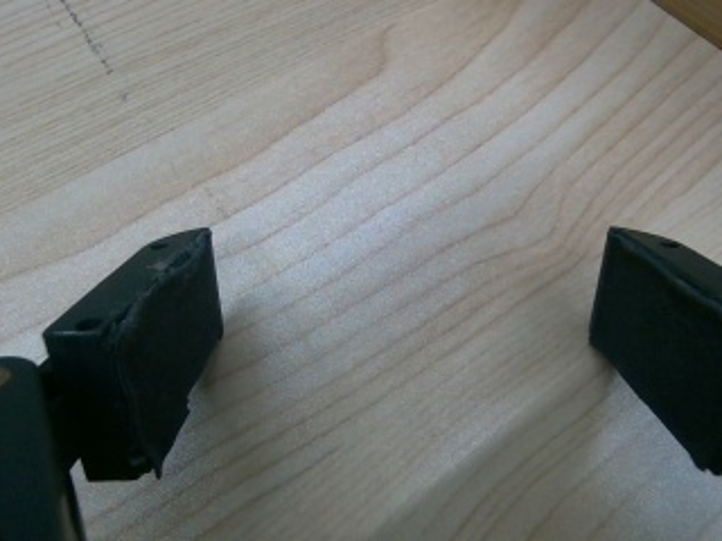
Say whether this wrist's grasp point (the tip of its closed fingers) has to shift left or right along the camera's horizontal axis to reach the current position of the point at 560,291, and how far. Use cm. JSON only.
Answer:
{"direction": "right", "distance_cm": 3.0}

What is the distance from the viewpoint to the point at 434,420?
0.307 ft

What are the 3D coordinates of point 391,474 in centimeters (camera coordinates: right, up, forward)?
(0.6, -3.8, 9.0)

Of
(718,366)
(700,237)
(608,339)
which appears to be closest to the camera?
(718,366)

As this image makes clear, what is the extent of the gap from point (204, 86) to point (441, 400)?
99mm

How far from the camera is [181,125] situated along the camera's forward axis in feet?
0.41

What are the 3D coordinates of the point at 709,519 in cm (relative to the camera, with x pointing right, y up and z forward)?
(6.3, -4.5, 8.6)

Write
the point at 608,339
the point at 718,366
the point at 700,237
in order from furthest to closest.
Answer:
the point at 700,237
the point at 608,339
the point at 718,366

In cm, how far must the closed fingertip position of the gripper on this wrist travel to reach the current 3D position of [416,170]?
2.7

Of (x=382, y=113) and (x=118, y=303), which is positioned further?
(x=382, y=113)

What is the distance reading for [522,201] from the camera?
114mm

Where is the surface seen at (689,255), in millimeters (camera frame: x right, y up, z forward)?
(51, 2, 74)

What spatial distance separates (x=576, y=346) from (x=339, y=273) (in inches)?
2.04

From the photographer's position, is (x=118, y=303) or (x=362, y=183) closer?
(x=118, y=303)

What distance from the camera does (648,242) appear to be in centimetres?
7.8

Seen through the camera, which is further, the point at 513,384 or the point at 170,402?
the point at 513,384

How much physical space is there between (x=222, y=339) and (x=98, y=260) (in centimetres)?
3.4

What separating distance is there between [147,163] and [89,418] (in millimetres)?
74

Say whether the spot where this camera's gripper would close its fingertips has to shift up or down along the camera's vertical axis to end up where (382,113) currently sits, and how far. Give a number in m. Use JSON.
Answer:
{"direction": "up", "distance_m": 0.042}

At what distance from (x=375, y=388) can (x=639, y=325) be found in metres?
0.05

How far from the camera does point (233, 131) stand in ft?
0.41

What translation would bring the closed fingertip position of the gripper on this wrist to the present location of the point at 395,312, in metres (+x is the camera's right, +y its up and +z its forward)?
(-0.006, -0.007, -0.008)

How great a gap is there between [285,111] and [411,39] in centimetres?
4.2

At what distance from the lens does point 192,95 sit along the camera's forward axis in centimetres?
12.8

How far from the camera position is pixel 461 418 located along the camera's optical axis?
94 millimetres

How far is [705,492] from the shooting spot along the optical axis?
8.8 centimetres

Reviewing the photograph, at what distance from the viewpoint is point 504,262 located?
0.11 meters
